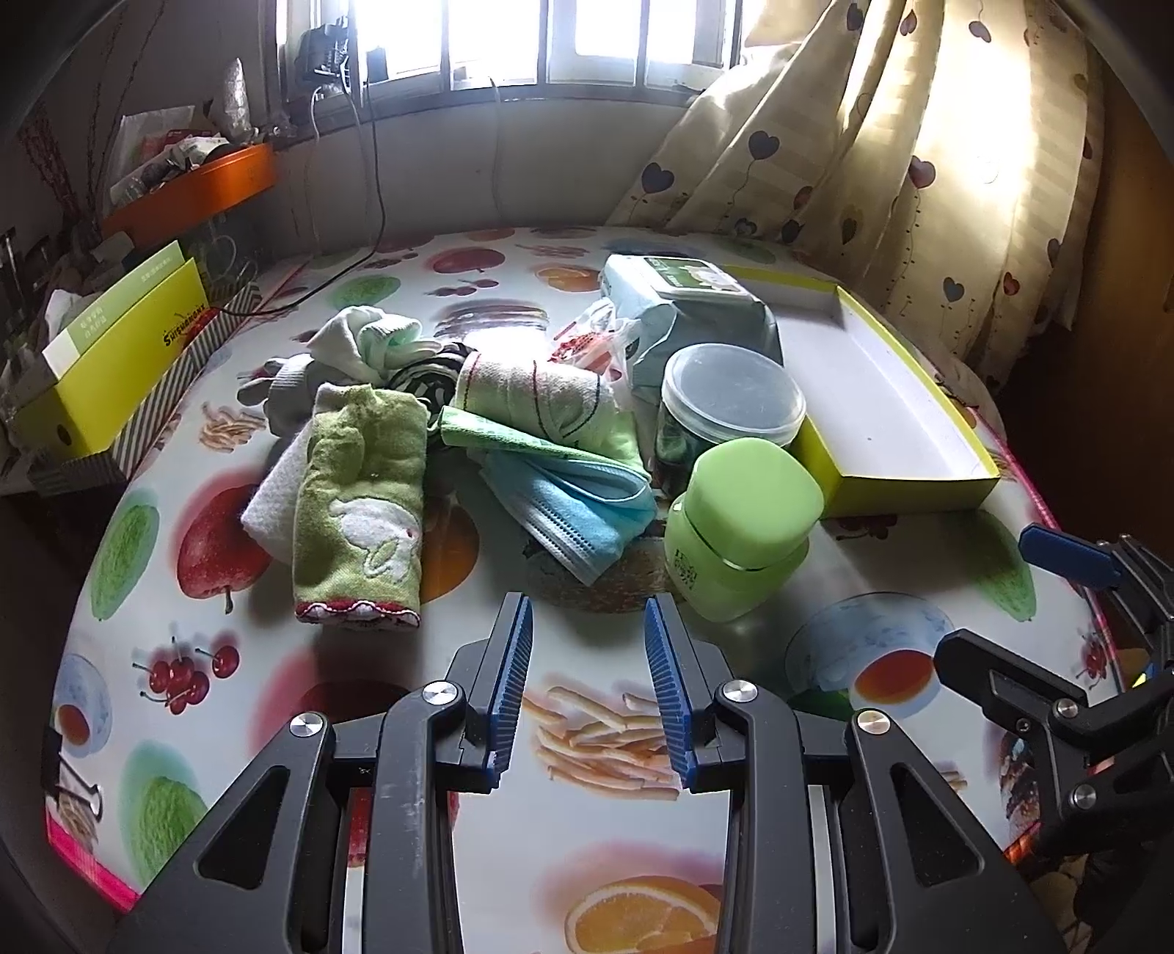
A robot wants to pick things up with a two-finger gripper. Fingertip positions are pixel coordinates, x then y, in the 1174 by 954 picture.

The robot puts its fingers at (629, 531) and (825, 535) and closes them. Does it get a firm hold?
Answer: Yes

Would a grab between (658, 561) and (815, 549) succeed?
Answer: Yes

